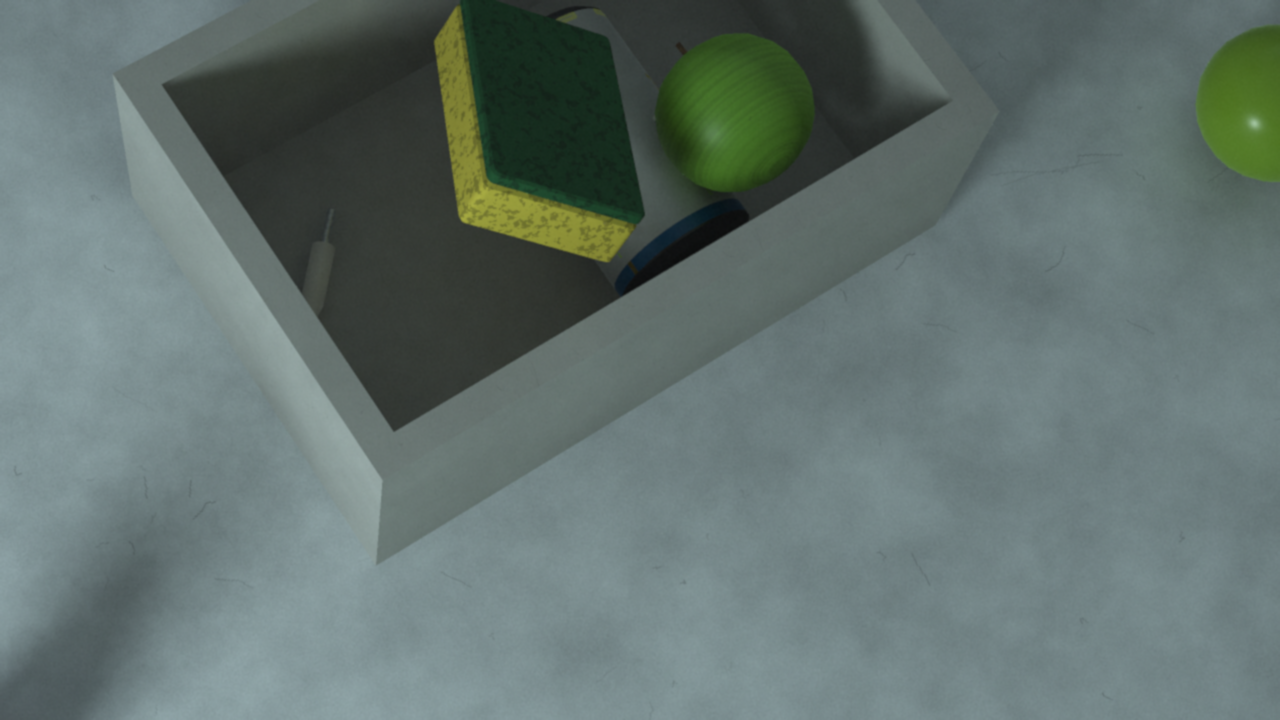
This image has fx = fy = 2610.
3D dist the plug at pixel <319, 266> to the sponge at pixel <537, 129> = 6 inches
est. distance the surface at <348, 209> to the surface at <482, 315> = 3 inches
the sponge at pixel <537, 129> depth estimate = 41 inches
